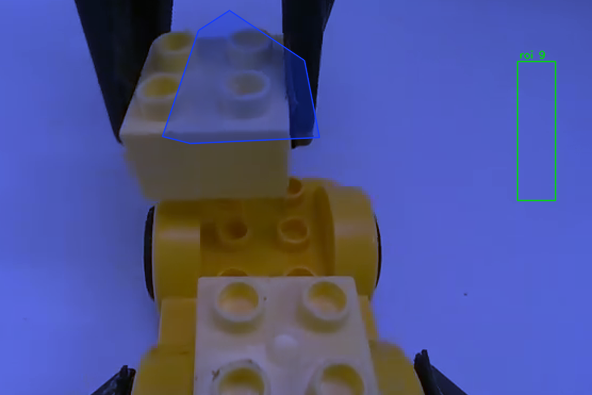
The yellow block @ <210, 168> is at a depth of 86 millimetres.
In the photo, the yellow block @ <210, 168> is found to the left of the gripper.
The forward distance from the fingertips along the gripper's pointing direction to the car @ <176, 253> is 14 millimetres.
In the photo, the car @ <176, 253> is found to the left of the gripper.
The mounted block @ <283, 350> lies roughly 28 millimetres from the fingertips.
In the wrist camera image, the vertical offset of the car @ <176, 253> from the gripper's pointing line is 28 millimetres up.
